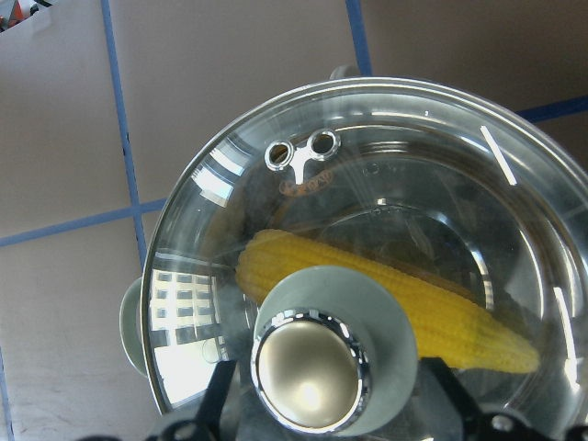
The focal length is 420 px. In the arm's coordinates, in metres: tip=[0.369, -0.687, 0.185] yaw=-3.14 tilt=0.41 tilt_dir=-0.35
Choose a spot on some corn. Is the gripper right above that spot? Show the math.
Corn: at (456, 331)
Going straight down, the gripper lands at: (328, 377)
Gap right in the picture ≈ 0.043 m
Gap up in the picture ≈ 0.006 m
Picture right, in the arm's axes = (cos(yaw), sin(yaw)) = (cos(-3.14), sin(-3.14)) = (-1.000, -0.002)
Picture up, in the arm's axes = (-sin(yaw), cos(yaw)) = (0.002, -1.000)
Move = gap right × picture right + gap up × picture up = 0.043 × (-1.000, -0.002) + 0.006 × (0.002, -1.000) = (-0.043, -0.006) m
Goal = tip + move = (0.369, -0.687) + (-0.043, -0.006) = (0.326, -0.693) m
Distance to move = √((-0.043)² + (-0.006)²) = 0.043 m
Lined up (within 0.02 m)? 0.043 ≥ 0.02, so no
